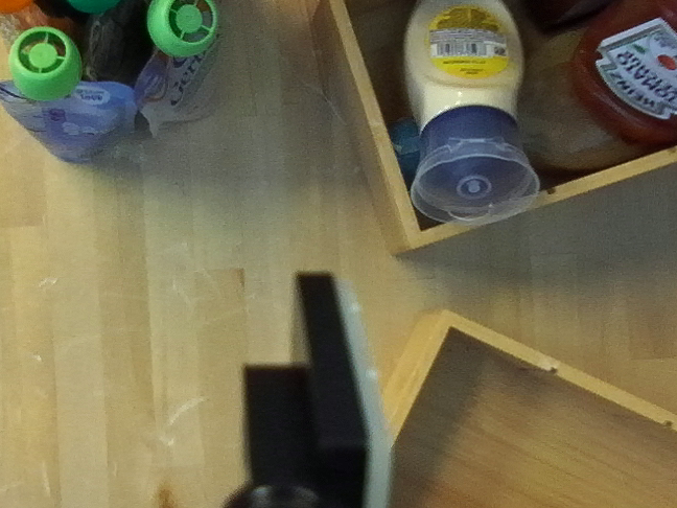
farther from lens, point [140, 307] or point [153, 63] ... Point [140, 307]
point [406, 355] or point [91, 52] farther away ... Point [406, 355]
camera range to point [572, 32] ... 62.8 centimeters
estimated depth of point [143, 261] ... 62.9 centimeters
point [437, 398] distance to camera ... 63.9 centimeters
